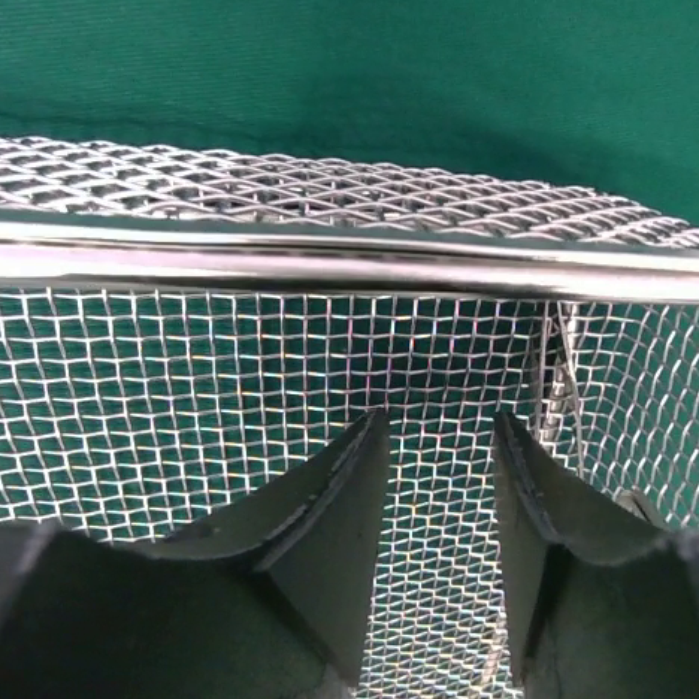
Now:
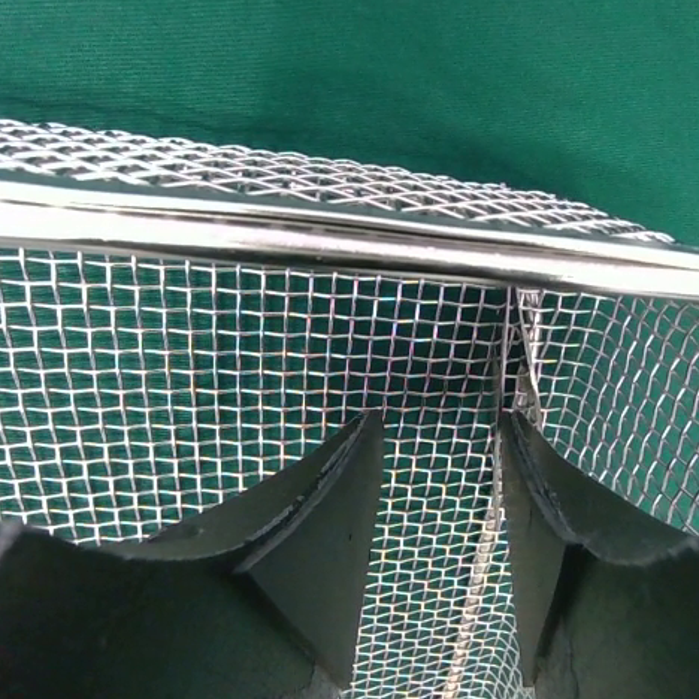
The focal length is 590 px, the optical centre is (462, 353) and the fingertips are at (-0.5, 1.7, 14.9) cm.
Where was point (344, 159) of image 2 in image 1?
[385, 162]
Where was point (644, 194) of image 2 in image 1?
[684, 183]
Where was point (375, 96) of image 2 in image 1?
[413, 97]
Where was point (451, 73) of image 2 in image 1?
[487, 70]
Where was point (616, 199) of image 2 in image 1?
[656, 189]
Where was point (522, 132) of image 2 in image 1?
[559, 125]
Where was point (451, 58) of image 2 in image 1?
[487, 55]
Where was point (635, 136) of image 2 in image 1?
[673, 124]
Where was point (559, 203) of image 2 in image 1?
[597, 197]
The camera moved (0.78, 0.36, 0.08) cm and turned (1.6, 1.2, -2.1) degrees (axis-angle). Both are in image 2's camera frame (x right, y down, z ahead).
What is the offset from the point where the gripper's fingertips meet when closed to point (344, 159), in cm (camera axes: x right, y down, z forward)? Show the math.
Match in image 1: (385, 162)
Lens distortion: small
Without the rotation = (385, 162) rotated by (-1.6, -1.2, 2.1) degrees = (380, 177)
Disparity in x = 380 − 344 = 36 px
Pixels from centre = 380 − 462 = -82 px
Depth = (focal length × move right − pixels from centre × move ahead) / disparity = (590 × 0.78 − (-82) × 0.08) / 36 = (460.2 − (-6.56)) / 36 = 466.76 / 36 = 13.0 cm
Right of the camera = (x − centre x) × depth / focal length = (344 − 462) × 13.0 / 590 = -2.6 cm
Down from the camera = (y − centre y) × depth / focal length = (159 − 353) × 13.0 / 590 = -4.3 cm
Offset = (right, down, depth) − fingertips = (-2.6, -4.3, 13.0) − (-0.5, 1.7, 14.9) = (-2.1, -6.0, -1.9) cm
Would the fingertips close on that exact spot? no
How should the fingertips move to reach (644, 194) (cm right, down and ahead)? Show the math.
Match in image 1: (684, 183)
Lens distortion: small
Without the rotation = (684, 183) rotated by (-1.6, -1.2, 2.1) degrees = (674, 210)
Disparity in x = 674 − 644 = 30 px
Pixels from centre = 674 − 462 = 212 px
Depth = (focal length × move right − pixels from centre × move ahead) / disparity = (590 × 0.78 − 212 × 0.08) / 30 = (460.2 − 16.96) / 30 = 443.24 / 30 = 14.8 cm
Right of the camera = (x − centre x) × depth / focal length = (644 − 462) × 14.8 / 590 = 4.6 cm
Down from the camera = (y − centre y) × depth / focal length = (194 − 353) × 14.8 / 590 = -4.0 cm
Offset = (right, down, depth) − fingertips = (4.6, -4.0, 14.8) − (-0.5, 1.7, 14.9) = (5.1, -5.7, -0.1) cm
Would the fingertips close on that exact spot? no
